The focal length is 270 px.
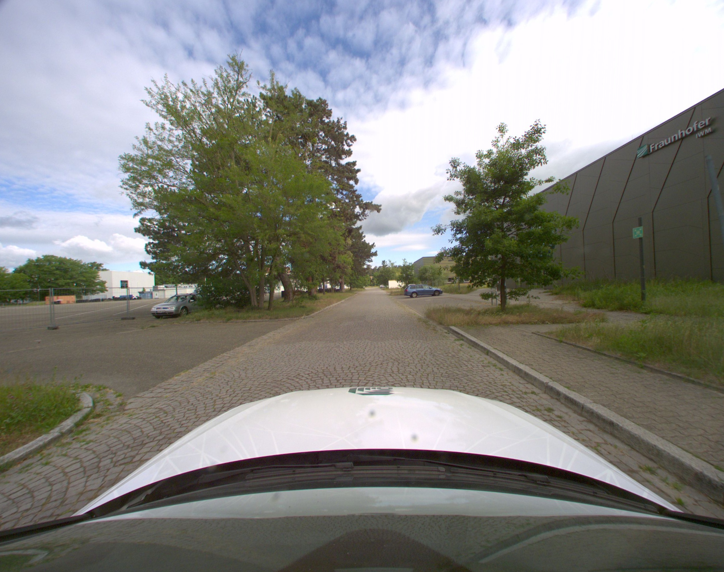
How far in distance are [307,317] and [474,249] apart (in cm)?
898

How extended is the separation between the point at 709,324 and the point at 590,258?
67.6 feet

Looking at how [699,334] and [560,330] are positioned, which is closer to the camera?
[699,334]

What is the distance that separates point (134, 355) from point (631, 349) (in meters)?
10.6

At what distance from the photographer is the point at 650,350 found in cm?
436

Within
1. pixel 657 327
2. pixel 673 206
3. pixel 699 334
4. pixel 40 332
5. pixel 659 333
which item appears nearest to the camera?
pixel 699 334

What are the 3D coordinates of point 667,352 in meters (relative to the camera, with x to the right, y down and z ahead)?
(4.61, 1.03, 4.15)

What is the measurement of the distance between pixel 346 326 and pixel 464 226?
5987 mm

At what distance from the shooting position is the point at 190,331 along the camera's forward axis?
10724mm

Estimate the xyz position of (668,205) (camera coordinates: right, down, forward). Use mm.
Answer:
(17632, -4541, 15841)

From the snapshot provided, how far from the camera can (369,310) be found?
16337mm

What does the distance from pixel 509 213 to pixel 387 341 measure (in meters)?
7.02

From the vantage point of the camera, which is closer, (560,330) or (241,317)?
(560,330)

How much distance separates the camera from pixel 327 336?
8.29 meters

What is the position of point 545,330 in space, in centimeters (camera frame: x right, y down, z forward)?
(455, 117, 693)

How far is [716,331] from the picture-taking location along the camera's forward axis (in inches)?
159

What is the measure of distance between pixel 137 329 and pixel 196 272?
12.3m

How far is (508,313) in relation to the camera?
988 centimetres

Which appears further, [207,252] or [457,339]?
[207,252]

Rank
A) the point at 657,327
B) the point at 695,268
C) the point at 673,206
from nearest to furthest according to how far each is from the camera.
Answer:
the point at 657,327 < the point at 695,268 < the point at 673,206

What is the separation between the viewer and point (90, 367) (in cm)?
602

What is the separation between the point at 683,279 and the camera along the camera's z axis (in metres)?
13.4

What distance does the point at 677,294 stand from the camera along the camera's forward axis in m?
11.5
